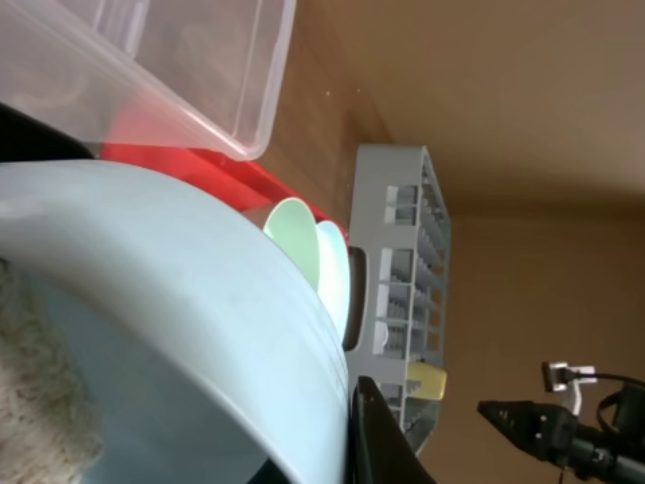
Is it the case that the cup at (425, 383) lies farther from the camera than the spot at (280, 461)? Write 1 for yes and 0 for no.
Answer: 1
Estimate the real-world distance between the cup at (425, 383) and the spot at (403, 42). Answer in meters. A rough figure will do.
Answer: About 0.57 meters.
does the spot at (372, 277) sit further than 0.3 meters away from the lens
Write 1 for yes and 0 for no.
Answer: 1
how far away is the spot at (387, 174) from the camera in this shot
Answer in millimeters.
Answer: About 627 millimeters.
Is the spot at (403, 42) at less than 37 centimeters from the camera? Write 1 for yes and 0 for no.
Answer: 0
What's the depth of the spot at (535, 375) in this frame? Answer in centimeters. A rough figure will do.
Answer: About 97 centimeters.
